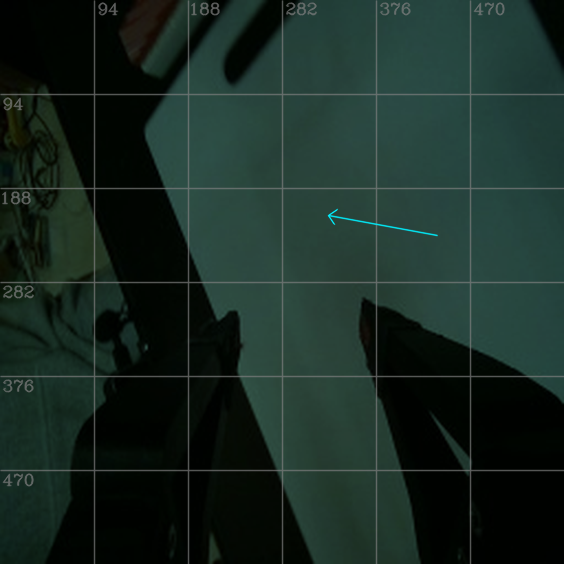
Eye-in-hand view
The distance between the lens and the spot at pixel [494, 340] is 21.7 cm.
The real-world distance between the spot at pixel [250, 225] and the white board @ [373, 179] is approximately 10.5 cm.
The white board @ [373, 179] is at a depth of 24.3 cm.
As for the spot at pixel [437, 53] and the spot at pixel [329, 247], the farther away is the spot at pixel [329, 247].
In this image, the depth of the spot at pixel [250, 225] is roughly 29.2 cm.
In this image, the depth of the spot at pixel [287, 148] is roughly 27.1 cm.
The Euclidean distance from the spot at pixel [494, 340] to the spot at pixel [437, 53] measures 14.1 cm.
